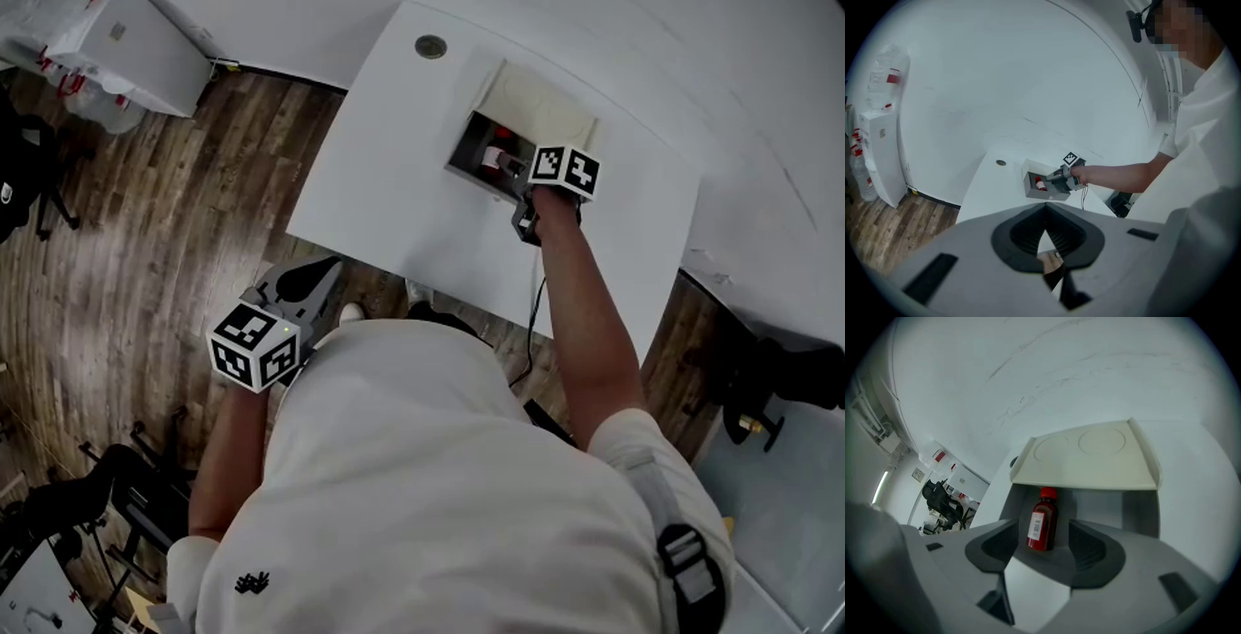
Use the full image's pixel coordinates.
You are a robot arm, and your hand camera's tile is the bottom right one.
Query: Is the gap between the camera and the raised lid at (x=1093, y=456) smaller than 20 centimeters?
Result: Yes.
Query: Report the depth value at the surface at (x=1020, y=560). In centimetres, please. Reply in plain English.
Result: Close to 10.9 centimeters.
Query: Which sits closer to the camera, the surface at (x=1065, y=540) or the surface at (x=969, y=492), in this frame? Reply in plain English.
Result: The surface at (x=1065, y=540), I think.
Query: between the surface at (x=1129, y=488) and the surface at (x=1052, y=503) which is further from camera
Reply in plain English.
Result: The more distant is the surface at (x=1052, y=503).
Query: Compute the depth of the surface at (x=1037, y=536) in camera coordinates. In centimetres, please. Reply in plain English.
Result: It's roughly 12.1 centimeters from the lens.
